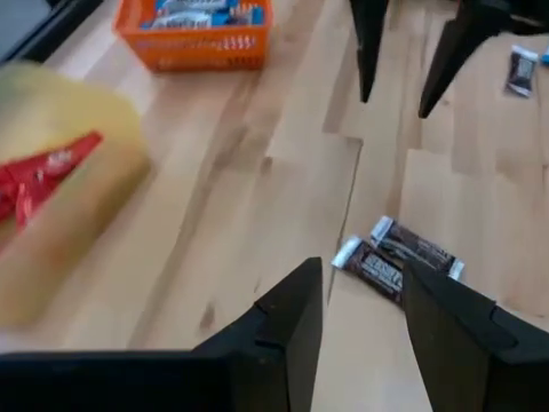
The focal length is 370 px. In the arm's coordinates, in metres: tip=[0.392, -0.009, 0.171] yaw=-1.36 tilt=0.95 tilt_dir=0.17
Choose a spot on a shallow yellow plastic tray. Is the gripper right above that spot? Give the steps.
Shallow yellow plastic tray: pixel (31, 109)
Where the gripper would land: (330, 380)
Gap right in the image: about -0.270 m
Gap up in the image: about 0.212 m
Image right, in the arm's axes = (cos(yaw), sin(yaw)) = (cos(-1.36), sin(-1.36)) = (0.209, -0.978)
Image up, in the arm's axes = (-sin(yaw), cos(yaw)) = (0.978, 0.209)
Move = gap right * image right + gap up * image up = -0.270 * (0.209, -0.978) + 0.212 * (0.978, 0.209) = (0.151, 0.308) m
Goal = tip + move = (0.392, -0.009) + (0.151, 0.308) = (0.543, 0.299) m
Length of the move = sqrt(0.151^2 + 0.308^2) = 0.343 m
Lined up (within 0.02 m)? 0.343 >= 0.02, so no
